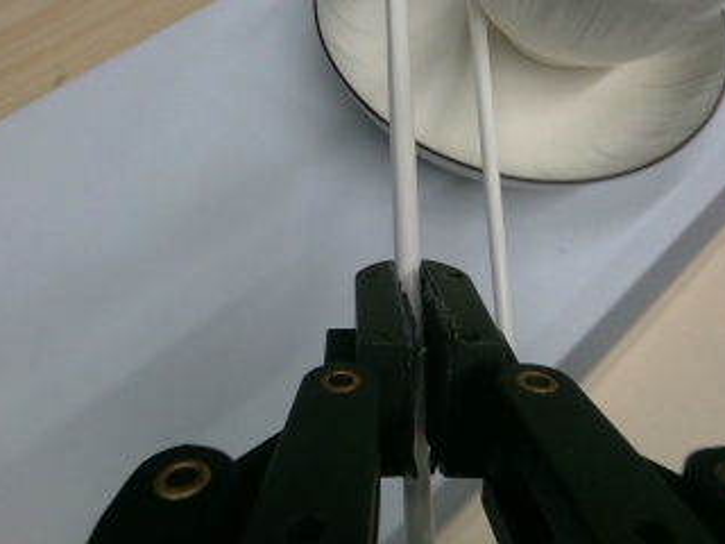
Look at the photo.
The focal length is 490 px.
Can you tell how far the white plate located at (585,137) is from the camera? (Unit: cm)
The depth is 22.1 cm.

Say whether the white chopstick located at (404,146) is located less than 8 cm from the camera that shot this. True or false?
false

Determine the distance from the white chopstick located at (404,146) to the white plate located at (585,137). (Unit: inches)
It's about 5.6 in.

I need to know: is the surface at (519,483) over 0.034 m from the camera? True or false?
true

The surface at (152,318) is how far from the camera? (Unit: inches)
Roughly 7.5 in.

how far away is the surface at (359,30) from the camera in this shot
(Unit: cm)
Depth: 22.8 cm.

